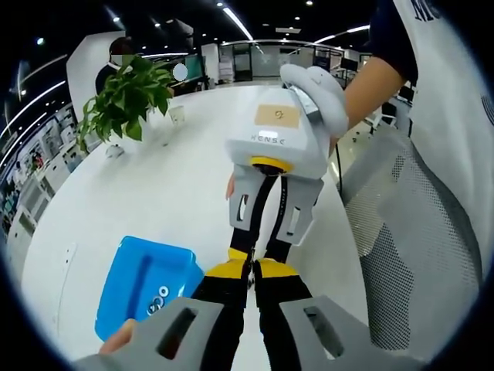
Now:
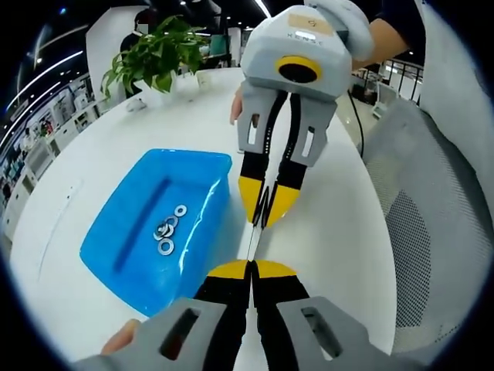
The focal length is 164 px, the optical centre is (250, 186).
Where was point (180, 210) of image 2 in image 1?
[163, 291]
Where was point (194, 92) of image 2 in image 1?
[169, 130]
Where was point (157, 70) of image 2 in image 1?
[126, 117]
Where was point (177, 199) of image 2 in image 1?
[160, 279]
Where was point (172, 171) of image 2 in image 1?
[150, 253]
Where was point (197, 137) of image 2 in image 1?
[170, 201]
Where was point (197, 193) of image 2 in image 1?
[174, 275]
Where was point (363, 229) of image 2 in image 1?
[338, 292]
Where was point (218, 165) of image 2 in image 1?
[185, 257]
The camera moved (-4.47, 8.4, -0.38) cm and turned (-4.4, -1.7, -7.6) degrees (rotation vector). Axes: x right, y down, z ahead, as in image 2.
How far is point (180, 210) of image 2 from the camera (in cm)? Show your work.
Match in image 1: (163, 291)
Lens distortion: too large to triangulate
Depth ≈ 18.4 cm
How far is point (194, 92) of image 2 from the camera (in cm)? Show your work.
Match in image 1: (169, 130)
Lens distortion: too large to triangulate
Depth ≈ 58.3 cm
